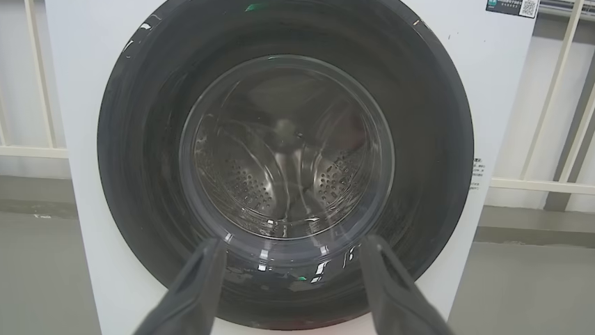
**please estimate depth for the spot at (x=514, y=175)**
I'd say 1418 mm.

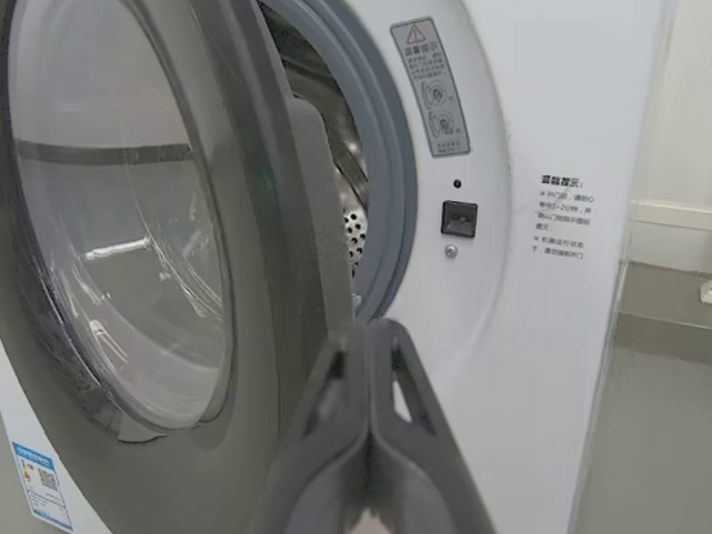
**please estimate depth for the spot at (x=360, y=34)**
I'd say 368 mm.

